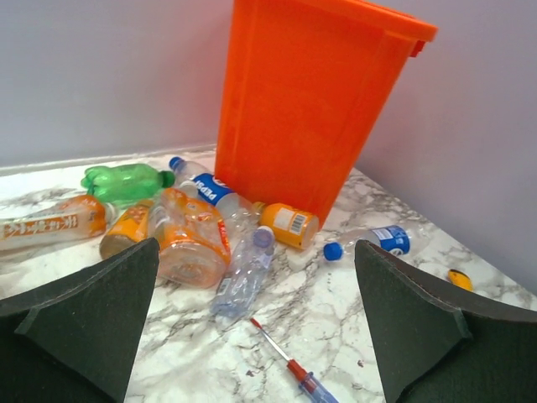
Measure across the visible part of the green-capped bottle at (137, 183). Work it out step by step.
True size ≈ 15.4 cm
Edges: (85, 187), (173, 182)
Apparent size = √((173 − 85)² + (187 − 182)²) = 88 px
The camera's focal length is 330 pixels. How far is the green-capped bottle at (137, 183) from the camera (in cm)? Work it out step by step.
Depth = focal length × true size ÷ apparent size = 330 × 15.4 ÷ 88 = 57.8 cm
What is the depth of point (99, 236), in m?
0.498
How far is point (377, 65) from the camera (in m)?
0.438
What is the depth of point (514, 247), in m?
0.695
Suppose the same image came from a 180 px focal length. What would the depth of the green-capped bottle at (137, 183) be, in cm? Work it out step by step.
Depth = focal length × true size ÷ apparent size = 180 × 15.4 ÷ 88 = 31.5 cm
